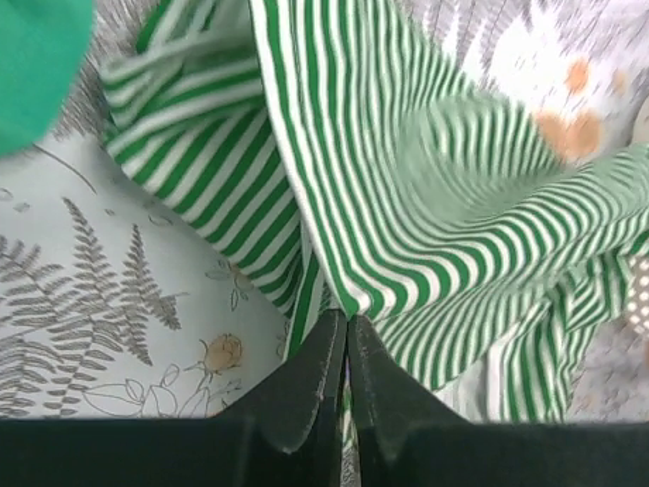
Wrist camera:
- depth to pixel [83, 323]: 0.229 meters
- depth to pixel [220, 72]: 0.196 meters
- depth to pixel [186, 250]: 0.247 meters
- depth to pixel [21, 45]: 0.205 meters
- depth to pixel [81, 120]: 0.222 meters
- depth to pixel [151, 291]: 0.241 meters
